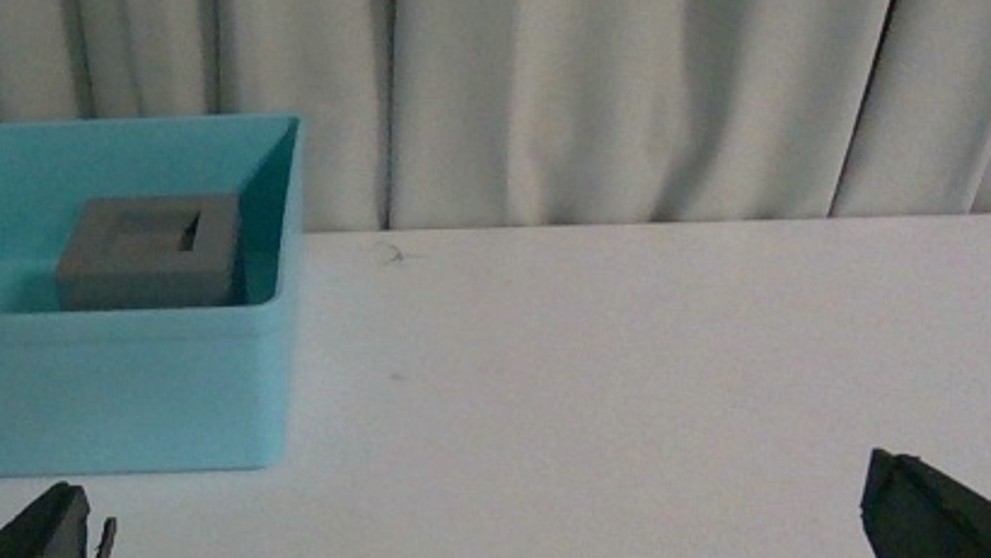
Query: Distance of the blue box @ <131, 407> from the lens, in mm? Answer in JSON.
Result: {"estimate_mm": 460}
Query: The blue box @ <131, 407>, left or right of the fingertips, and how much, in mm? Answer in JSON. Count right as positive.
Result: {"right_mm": -119}
